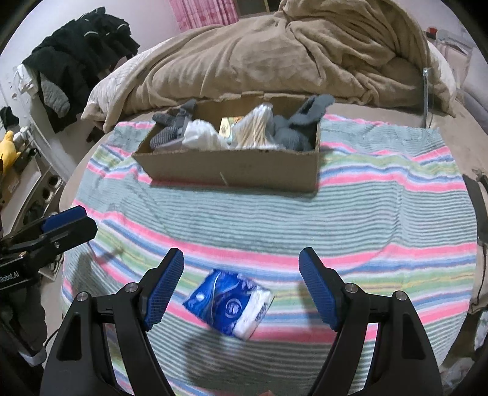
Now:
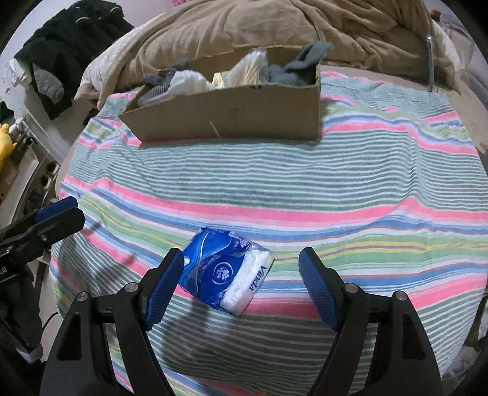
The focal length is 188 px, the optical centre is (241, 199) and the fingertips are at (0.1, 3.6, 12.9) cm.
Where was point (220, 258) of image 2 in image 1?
[230, 296]
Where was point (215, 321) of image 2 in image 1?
[227, 345]
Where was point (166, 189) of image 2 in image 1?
[179, 230]
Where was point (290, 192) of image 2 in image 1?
[289, 241]
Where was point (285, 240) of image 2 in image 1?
[283, 281]
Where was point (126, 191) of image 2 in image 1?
[140, 228]
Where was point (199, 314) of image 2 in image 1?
[214, 339]
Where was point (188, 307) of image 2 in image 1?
[203, 334]
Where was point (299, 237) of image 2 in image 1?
[295, 278]
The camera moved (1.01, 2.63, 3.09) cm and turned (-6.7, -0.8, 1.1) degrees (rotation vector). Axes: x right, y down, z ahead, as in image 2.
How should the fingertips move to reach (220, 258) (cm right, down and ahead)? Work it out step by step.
In image 1: (230, 296)
Lens distortion: large, but it mostly cancels out here
Corrected for the turn = (230, 296) rotated by (6.7, 0.8, -1.1) degrees = (235, 270)
Shift in x = 235 − 220 = 15 px
Pixels from centre = 235 − 241 = -6 px
Depth = (focal length × move right − pixels from centre × move ahead) ÷ shift = (188 × 1.01 − (-6) × 3.09) ÷ 15 = (189.88 − (-18.54)) ÷ 15 = 208.42 ÷ 15 = 13.9 cm
Right of the camera ≈ -1.6 cm
Down from the camera ≈ 4.6 cm
Offset = (right, down, depth) − fingertips = (-1.6, 4.6, 13.9) − (0.1, 3.6, 12.9) = (-1.7, 1.0, 1.0) cm
If I closed now, would that point be between the fingertips? maybe
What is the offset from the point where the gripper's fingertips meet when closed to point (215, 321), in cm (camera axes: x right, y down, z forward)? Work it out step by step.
In image 1: (227, 345)
Lens distortion: large, but it mostly cancels out here
Corrected for the turn = (227, 345) rotated by (6.7, 0.8, -1.1) degrees = (233, 313)
Shift in x = 233 − 215 = 18 px
Pixels from centre = 233 − 241 = -8 px
Depth = (focal length × move right − pixels from centre × move ahead) ÷ shift = (188 × 1.01 − (-8) × 3.09) ÷ 18 = (189.88 − (-24.72)) ÷ 18 = 214.6 ÷ 18 = 11.9 cm
Right of the camera ≈ -1.9 cm
Down from the camera ≈ 9.1 cm
Offset = (right, down, depth) − fingertips = (-1.9, 9.1, 11.9) − (0.1, 3.6, 12.9) = (-2.0, 5.5, -1.0) cm
If I closed now, would that point be between the fingertips? no
